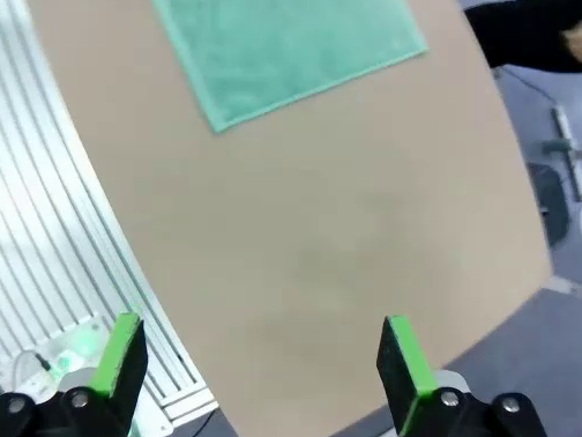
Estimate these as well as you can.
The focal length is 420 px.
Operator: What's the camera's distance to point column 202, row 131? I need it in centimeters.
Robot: ~49.2 centimeters.
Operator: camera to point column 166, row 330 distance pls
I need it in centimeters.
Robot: ~63.1 centimeters.
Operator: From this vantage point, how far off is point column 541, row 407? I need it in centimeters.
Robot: ~189.2 centimeters.
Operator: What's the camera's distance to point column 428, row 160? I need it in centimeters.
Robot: ~57.3 centimeters.
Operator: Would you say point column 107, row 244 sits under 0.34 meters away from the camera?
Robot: Nope.
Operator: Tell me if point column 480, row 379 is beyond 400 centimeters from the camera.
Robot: Nope.
